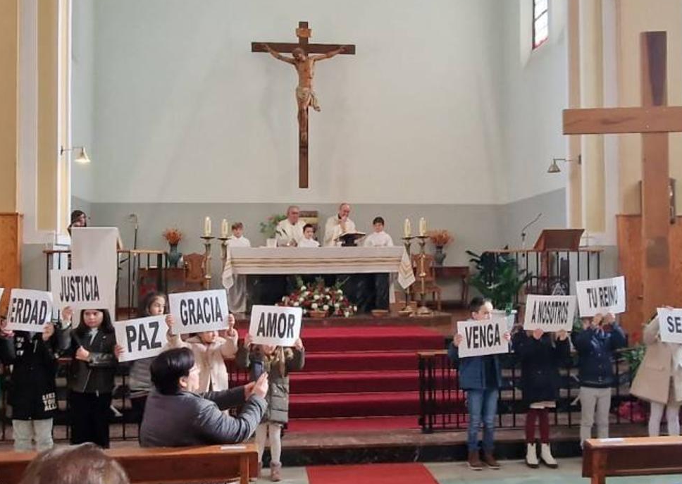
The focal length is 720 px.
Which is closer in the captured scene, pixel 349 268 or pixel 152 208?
pixel 349 268

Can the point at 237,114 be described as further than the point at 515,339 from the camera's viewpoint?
Yes

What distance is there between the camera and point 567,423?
7144 mm

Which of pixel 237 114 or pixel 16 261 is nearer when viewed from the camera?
pixel 16 261

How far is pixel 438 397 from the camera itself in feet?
23.9

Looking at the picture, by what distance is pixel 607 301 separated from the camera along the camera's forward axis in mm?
6060

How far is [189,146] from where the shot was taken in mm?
13006

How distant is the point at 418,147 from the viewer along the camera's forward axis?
1348 centimetres

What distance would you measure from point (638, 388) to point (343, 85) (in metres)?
8.55

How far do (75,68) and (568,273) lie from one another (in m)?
8.07

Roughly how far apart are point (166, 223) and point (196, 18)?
3.79 metres

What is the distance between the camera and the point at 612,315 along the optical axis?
6.29m

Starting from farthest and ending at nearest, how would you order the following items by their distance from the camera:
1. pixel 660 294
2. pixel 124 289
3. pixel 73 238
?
pixel 124 289 > pixel 73 238 > pixel 660 294

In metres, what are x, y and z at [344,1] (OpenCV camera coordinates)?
(0.07, -4.47, 13.35)

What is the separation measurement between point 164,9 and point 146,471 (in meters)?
11.3

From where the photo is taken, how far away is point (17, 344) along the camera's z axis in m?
5.23

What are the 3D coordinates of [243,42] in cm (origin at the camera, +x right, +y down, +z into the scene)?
(-180, -367, 1313)

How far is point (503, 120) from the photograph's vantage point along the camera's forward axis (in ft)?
44.5

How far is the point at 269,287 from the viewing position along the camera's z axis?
1010 cm

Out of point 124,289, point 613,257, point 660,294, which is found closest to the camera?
point 660,294

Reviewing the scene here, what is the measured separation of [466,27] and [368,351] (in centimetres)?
783

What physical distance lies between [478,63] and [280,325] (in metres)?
9.90

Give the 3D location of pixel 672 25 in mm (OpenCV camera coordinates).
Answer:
(4182, -2740, 9182)
